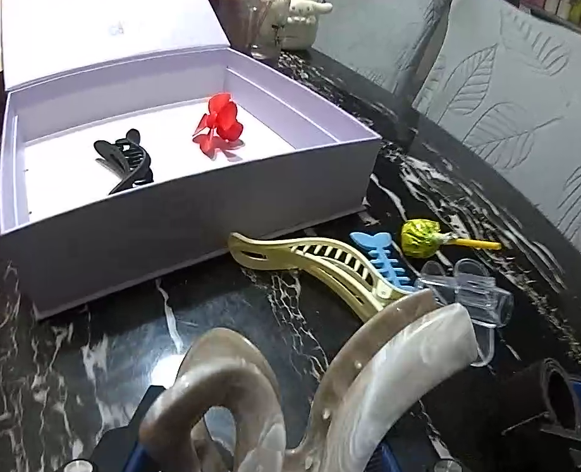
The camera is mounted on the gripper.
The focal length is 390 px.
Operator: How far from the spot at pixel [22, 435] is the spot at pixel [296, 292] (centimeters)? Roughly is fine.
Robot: About 16 cm, straight-line.
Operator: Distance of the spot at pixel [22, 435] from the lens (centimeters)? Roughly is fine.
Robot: Maybe 12 cm.
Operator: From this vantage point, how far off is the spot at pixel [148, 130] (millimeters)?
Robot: It's 318 mm away.
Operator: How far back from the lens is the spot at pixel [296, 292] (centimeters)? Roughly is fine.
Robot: I'd say 21 cm.
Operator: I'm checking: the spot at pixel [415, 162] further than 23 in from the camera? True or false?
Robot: False.
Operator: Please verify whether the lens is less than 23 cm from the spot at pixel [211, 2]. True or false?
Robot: False.
